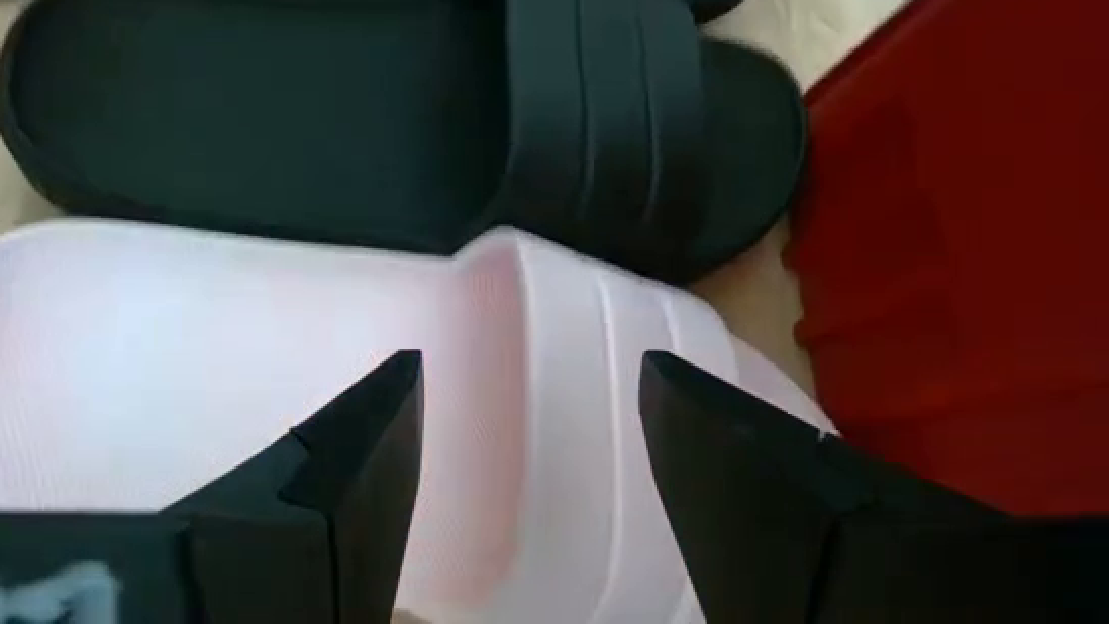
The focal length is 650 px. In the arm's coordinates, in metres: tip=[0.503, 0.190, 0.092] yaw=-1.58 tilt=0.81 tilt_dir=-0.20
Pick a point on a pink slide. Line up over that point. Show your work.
Pink slide: pixel (126, 350)
Going straight down, the gripper lands at: (460, 437)
Gap right in the image ≈ -0.084 m
Gap up in the image ≈ 0.019 m
Image right, in the arm's axes = (cos(yaw), sin(yaw)) = (cos(-1.58), sin(-1.58)) = (-0.009, -1.000)
Image up, in the arm's axes = (-sin(yaw), cos(yaw)) = (1.000, -0.009)
Move = gap right × image right + gap up × image up = -0.084 × (-0.009, -1.000) + 0.019 × (1.000, -0.009) = (0.020, 0.084) m
New position = tip + move = (0.503, 0.190) + (0.020, 0.084) = (0.523, 0.274) m
Length of the move = √(0.020² + 0.084²) = 0.086 m
Lined up already (within 0.02 m)? 0.086 ≥ 0.02, so no
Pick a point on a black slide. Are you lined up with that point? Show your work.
Black slide: pixel (394, 122)
Going straight down, the gripper lands at: (460, 437)
Gap right in the image ≈ -0.021 m
Gap up in the image ≈ 0.097 m
Image right, in the arm's axes = (cos(yaw), sin(yaw)) = (cos(-1.58), sin(-1.58)) = (-0.009, -1.000)
Image up, in the arm's axes = (-sin(yaw), cos(yaw)) = (1.000, -0.009)
Move = gap right × image right + gap up × image up = -0.021 × (-0.009, -1.000) + 0.097 × (1.000, -0.009) = (0.097, 0.020) m
New position = tip + move = (0.503, 0.190) + (0.097, 0.020) = (0.600, 0.210) m
Length of the move = √(0.097² + 0.020²) = 0.099 m
Lined up (within 0.02 m)? 0.099 ≥ 0.02, so no
